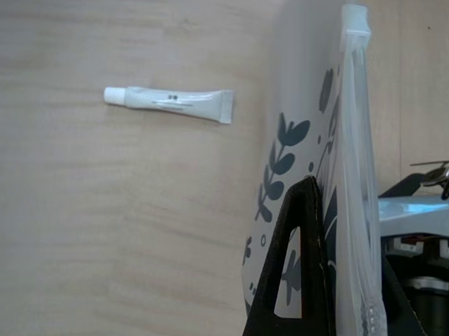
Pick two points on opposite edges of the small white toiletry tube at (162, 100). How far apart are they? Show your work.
Real span ≈ 7.6 cm
Edges: (103, 94), (232, 107)
Span in the image = √((232 - 103)² + (107 - 94)²) = 130 px
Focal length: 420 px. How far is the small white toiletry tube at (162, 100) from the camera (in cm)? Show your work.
Depth = focal length × real span / span in the image = 420 × 7.6 / 130 = 24.6 cm
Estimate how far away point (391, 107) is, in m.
1.13
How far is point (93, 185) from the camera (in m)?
0.23
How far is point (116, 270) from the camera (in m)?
0.22
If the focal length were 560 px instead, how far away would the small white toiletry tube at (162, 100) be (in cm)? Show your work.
Depth = focal length × real span / span in the image = 560 × 7.6 / 130 = 32.7 cm
